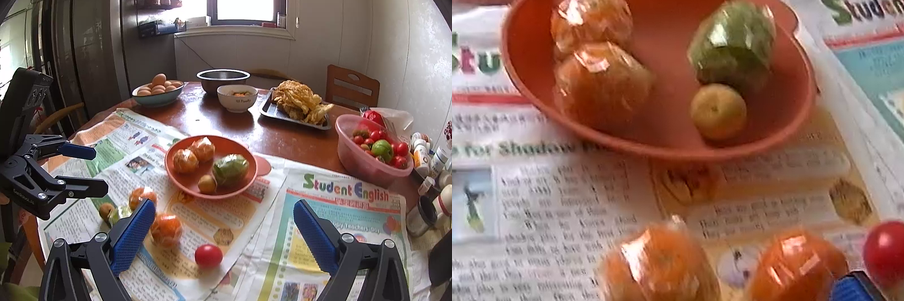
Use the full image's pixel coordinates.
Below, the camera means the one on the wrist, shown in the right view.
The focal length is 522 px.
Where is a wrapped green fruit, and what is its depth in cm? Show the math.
Pixel: (732, 45)
Endpoints: (695, 34), (772, 55)
Apparent span = sqrt((772 - 695)**2 + (55 - 34)**2) = 80 px
Actual span ~ 3.9 cm
Depth = focal length * actual span / apparent span = 522 * 3.9 / 80 = 25.4 cm
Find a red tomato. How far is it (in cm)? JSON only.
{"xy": [890, 248], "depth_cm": 20.2}
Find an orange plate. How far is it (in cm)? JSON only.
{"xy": [669, 6], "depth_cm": 29.4}
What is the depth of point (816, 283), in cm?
17.2
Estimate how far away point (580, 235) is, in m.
0.211
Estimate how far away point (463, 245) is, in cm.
19.8
